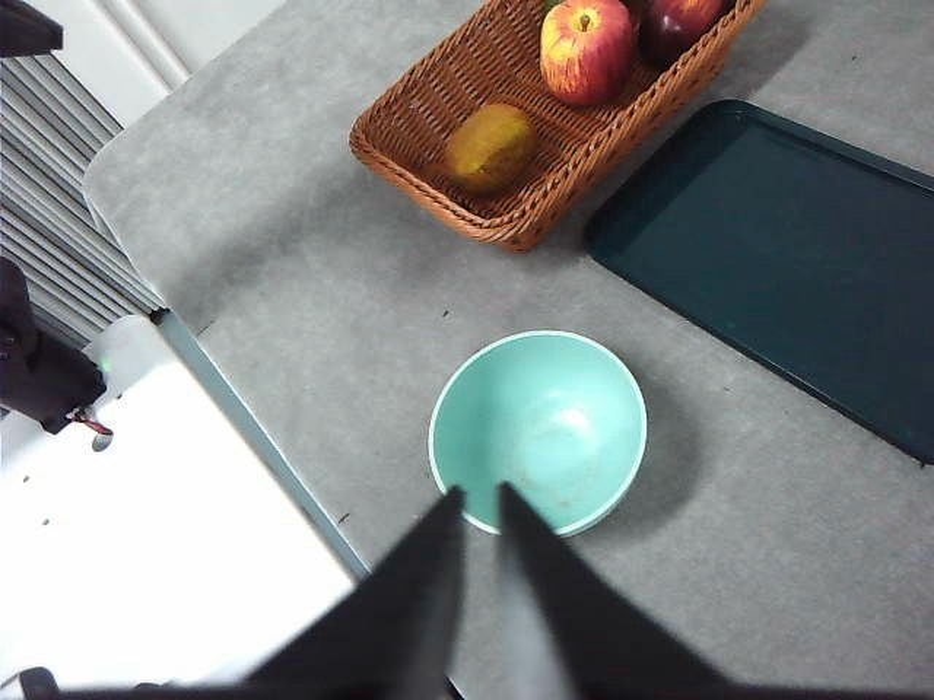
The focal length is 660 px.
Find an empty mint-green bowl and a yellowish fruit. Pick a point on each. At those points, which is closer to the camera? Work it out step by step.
Empty mint-green bowl: at (537, 430), depth ≈ 41.1 cm
Yellowish fruit: at (489, 146), depth ≈ 46.9 cm
Comparison: 41.1 < 46.9
Closer: empty mint-green bowl
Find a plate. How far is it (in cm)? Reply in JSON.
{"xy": [790, 248], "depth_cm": 41.6}
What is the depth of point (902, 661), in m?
0.304
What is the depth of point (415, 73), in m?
0.523
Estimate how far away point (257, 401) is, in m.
0.490
